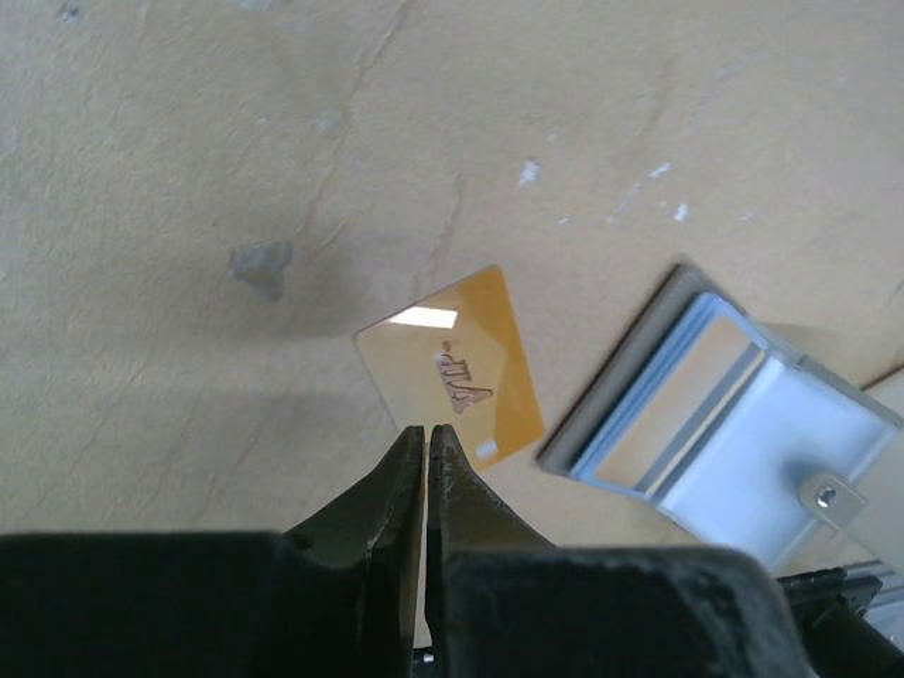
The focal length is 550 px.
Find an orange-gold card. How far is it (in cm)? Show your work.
Position in the image: (447, 360)
Edges: (391, 415), (523, 349)
Size in the image = √((523 − 391)² + (415 − 349)²) = 148 px
True size ≈ 5.4 cm
Distance = focal length × true size / size in the image = 550 × 5.4 / 148 = 20.1 cm
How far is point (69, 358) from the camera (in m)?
0.14
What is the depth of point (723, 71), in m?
0.18
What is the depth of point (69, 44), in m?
0.11
